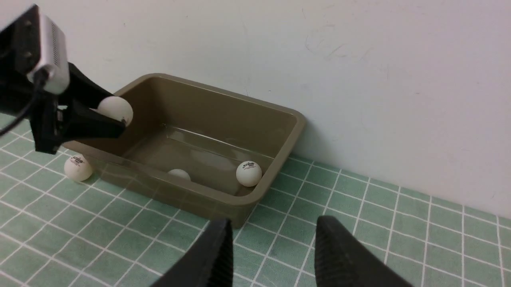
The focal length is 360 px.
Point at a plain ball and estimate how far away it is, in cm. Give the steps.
Position in the image: (249, 172)
Edge pixels: (239, 182), (258, 164)
Size in the image = sqrt((258 - 239)^2 + (182 - 164)^2) = 26 px
Physical size ≈ 4.0 cm
Distance from the camera = focal length * physical size / size in the image = 360 * 4.0 / 26 = 55.4 cm
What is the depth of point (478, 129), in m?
0.492
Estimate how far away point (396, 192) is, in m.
0.580
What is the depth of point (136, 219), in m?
0.506
